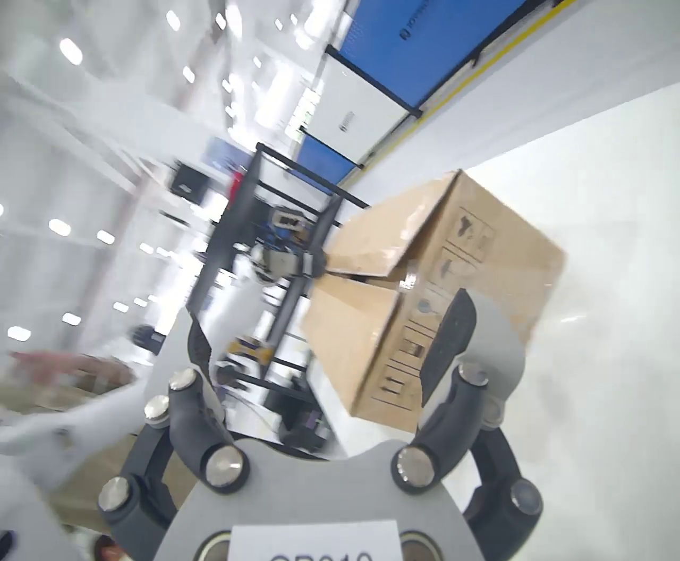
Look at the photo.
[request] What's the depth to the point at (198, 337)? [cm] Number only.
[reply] 10.1
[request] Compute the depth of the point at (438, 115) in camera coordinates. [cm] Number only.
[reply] 237.3
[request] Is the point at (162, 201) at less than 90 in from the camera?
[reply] No.
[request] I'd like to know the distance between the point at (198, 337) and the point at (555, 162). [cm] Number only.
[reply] 44.6
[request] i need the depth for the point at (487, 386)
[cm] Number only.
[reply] 7.5
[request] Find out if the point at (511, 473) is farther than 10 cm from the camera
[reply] No.
